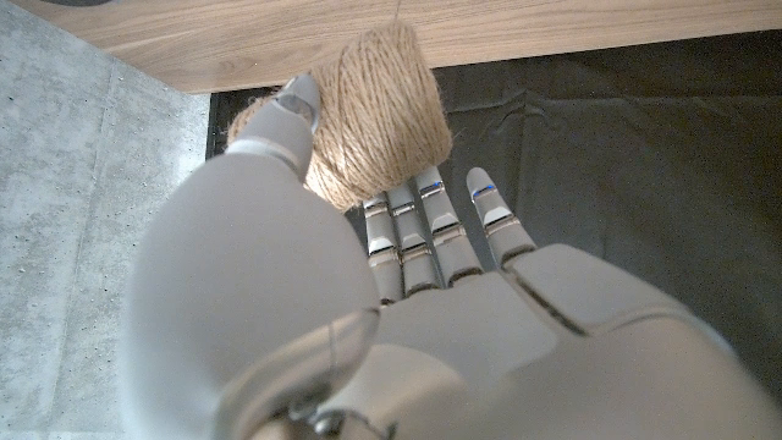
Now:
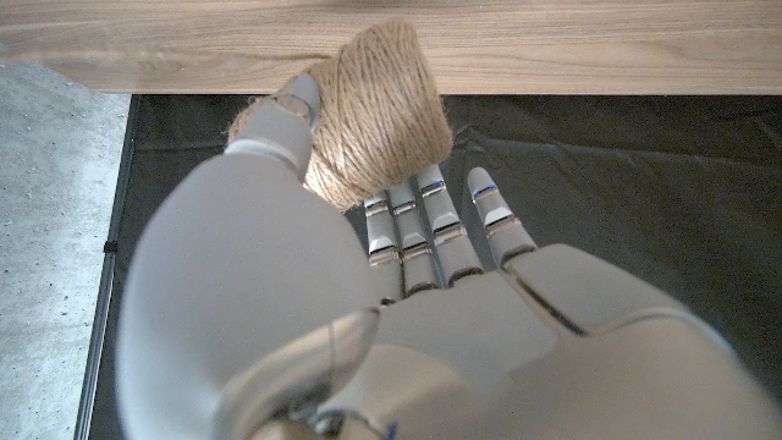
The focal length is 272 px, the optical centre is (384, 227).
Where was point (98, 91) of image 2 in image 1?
[186, 93]
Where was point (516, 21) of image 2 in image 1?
out of view
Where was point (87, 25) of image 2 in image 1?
[184, 35]
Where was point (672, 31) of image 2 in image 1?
out of view
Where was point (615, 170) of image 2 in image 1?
[694, 120]
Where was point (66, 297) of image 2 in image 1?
hidden
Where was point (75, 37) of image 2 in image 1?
[173, 47]
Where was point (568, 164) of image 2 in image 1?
[638, 118]
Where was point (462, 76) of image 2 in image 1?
[519, 38]
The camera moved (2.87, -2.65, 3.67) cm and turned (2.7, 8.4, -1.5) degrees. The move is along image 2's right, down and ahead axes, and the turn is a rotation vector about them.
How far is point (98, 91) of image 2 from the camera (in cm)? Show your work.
Same point in image 1: (186, 93)
Lens distortion: small, but non-square pixels can throw off triangulation
Depth ≈ 63.5 cm
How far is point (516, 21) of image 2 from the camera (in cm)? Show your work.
Same point in image 1: out of view, so can't triangulate
Depth ≈ 30.0 cm
